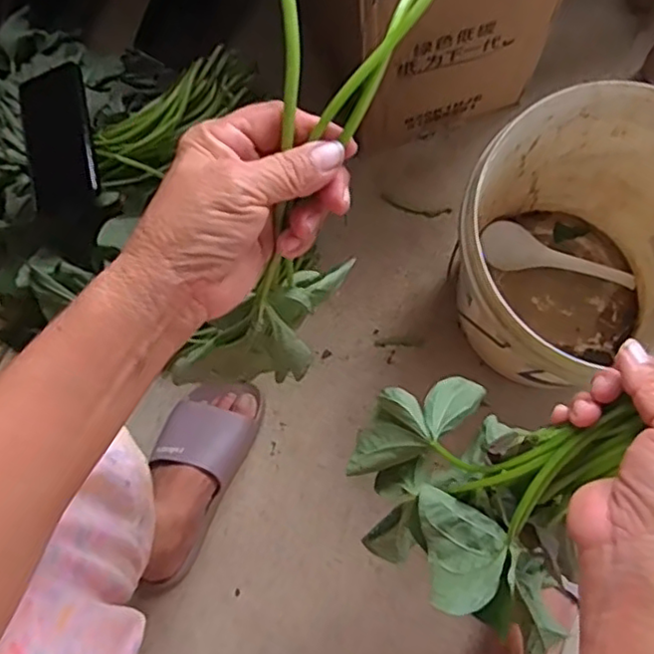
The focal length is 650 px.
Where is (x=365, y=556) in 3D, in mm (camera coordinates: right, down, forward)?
(45, 261, 728)

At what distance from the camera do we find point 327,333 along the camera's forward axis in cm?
77.9

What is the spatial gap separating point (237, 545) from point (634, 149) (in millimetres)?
599

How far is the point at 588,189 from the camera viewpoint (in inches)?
27.89

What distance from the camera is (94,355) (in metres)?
0.291

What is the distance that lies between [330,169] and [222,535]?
0.546m

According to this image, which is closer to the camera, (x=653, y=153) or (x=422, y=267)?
(x=653, y=153)

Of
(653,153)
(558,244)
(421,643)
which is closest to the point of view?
(653,153)

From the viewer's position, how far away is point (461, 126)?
0.793 m

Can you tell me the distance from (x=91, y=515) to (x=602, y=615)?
0.310 metres

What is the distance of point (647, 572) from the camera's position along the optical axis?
264mm

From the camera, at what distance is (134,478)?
1.698ft

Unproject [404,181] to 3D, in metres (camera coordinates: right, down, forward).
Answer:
(0.101, -0.186, 0.824)

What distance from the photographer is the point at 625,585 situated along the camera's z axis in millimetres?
269

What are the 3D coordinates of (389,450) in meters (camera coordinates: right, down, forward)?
(0.045, 0.088, 0.454)

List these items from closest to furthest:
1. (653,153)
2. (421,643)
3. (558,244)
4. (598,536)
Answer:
(598,536)
(653,153)
(421,643)
(558,244)

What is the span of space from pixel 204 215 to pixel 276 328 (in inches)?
5.09

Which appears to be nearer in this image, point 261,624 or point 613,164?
point 613,164

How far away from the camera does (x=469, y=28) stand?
625 millimetres

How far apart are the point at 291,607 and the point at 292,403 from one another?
0.227m

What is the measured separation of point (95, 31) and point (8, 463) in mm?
752

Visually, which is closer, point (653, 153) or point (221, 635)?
point (653, 153)

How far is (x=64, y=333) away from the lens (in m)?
0.289
